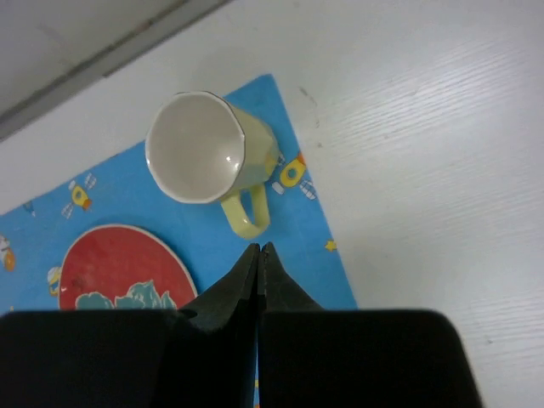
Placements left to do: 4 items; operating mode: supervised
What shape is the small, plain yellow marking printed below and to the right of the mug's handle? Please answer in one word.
Star
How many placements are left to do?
4 items
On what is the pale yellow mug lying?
The mug is lying on a blue mat.
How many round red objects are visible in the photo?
There is one round red object.
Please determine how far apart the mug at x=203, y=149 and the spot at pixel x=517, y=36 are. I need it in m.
0.270 meters
